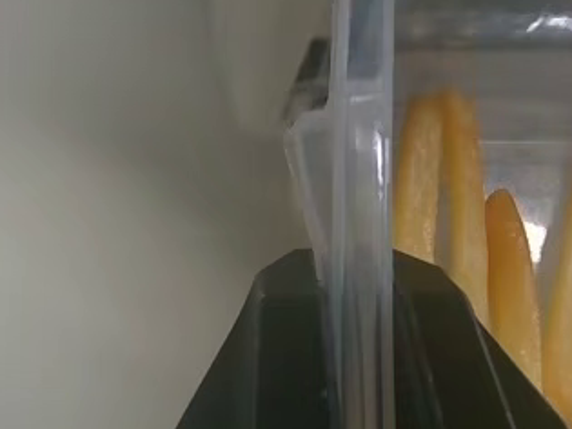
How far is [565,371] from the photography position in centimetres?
13.5

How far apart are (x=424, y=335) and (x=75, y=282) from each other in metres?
0.121

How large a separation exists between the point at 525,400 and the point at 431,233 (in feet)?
0.226

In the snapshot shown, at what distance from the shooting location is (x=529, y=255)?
14.0 cm

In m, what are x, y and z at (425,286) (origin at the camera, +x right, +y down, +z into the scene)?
(0.015, 0.008, 0.079)

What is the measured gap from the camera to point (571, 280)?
13.9 cm

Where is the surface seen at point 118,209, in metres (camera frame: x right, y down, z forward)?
(-0.042, -0.001, 0.179)

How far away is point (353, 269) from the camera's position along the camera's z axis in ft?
0.266

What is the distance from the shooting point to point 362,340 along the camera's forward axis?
78 mm

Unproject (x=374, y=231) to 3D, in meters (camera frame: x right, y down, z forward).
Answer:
(0.010, 0.002, 0.083)

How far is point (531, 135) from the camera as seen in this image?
0.148m

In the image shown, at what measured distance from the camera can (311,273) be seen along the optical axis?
0.081 meters

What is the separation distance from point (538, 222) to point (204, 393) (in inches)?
3.81

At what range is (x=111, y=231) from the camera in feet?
0.583

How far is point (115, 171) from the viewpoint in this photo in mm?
182

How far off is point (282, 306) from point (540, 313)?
80mm
